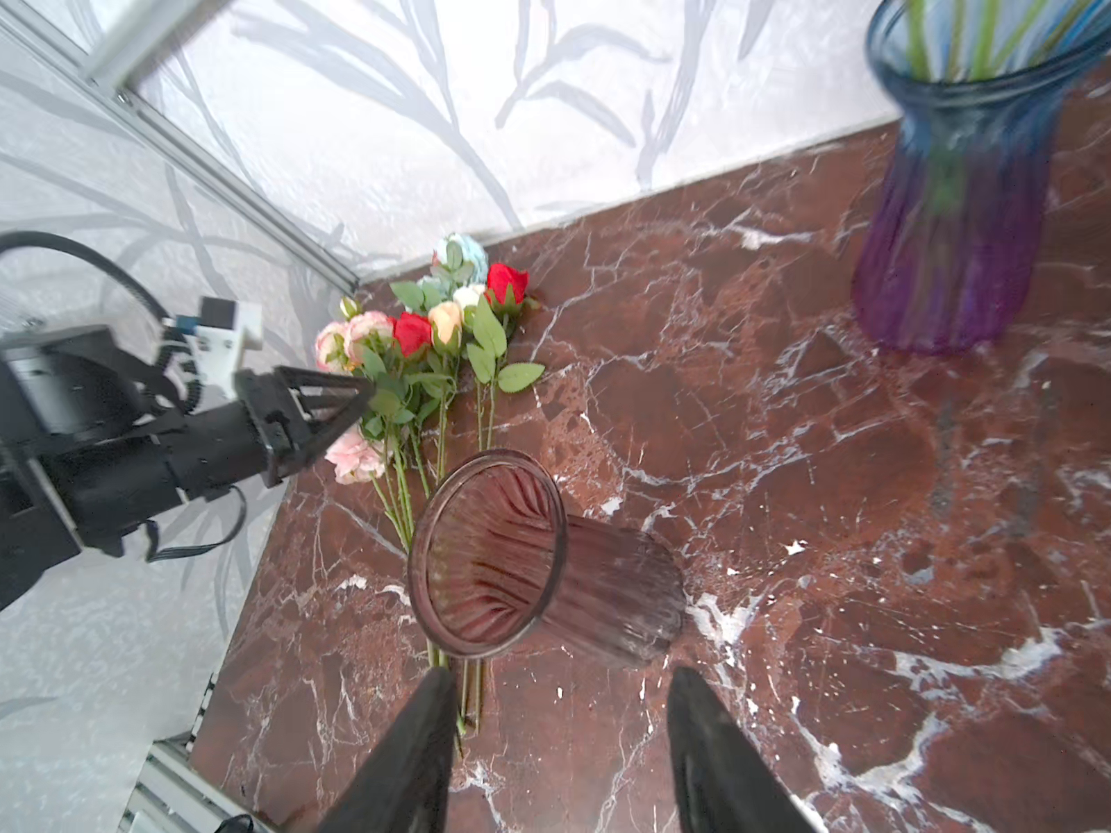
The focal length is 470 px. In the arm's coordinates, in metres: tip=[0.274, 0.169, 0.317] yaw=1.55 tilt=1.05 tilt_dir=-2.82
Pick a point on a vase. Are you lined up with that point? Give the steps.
Vase: pixel (964, 94)
Where the gripper would land if it went straight down: (771, 687)
Gap right in the picture ≈ 0.150 m
Gap up in the picture ≈ 0.210 m
Picture right, in the arm's axes = (cos(yaw), sin(yaw)) = (cos(1.55), sin(1.55)) = (0.021, 1.000)
Picture up, in the arm's axes = (-sin(yaw), cos(yaw)) = (-1.000, 0.021)
Move = gap right × picture right + gap up × picture up = 0.150 × (0.021, 1.000) + 0.210 × (-1.000, 0.021) = (-0.207, 0.154) m
Target = tip + move = (0.274, 0.169) + (-0.207, 0.154) = (0.067, 0.323) m
Length of the move = √((-0.207)² + 0.154²) = 0.258 m
Lined up (within 0.02 m)? 0.258 ≥ 0.02, so no
